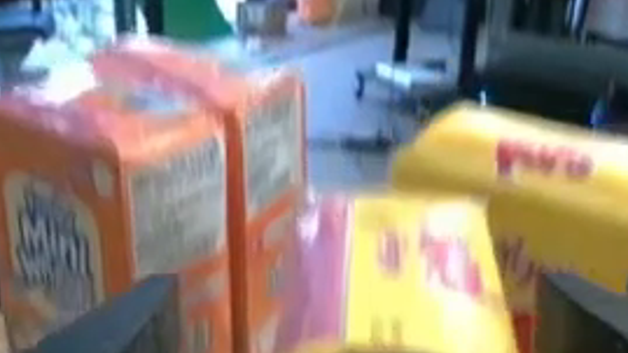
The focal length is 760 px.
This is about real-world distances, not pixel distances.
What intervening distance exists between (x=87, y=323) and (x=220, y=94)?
158 mm

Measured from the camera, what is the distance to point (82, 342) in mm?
81

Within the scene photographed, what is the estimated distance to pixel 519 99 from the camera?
293.1cm

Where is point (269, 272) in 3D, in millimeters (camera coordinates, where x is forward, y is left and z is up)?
(269, 16, -34)

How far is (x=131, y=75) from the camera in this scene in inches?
10.02

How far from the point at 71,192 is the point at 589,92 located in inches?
112.20

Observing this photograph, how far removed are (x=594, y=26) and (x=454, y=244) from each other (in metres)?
3.628

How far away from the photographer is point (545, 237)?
0.177 metres

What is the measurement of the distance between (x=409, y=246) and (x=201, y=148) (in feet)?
0.316

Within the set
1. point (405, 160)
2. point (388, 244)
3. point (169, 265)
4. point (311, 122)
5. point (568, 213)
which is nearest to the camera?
point (388, 244)

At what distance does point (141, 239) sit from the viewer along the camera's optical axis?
0.207 m

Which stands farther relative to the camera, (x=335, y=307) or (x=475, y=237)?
(x=475, y=237)

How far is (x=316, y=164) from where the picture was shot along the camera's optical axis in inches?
131.59

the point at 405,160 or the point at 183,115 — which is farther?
the point at 183,115

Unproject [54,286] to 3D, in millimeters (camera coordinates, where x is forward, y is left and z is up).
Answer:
(235, 81, -34)

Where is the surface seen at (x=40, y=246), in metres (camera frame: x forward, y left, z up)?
(0.235, 0.086, -0.022)

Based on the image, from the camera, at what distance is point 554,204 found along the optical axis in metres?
0.173

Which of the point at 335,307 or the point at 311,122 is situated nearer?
the point at 335,307

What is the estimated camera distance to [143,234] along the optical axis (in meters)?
0.207

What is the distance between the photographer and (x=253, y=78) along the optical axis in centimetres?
25.5

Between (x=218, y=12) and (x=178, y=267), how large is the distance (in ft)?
14.196

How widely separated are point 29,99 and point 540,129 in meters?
0.147

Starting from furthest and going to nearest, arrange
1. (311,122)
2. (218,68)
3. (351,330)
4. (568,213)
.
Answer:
(311,122)
(218,68)
(568,213)
(351,330)
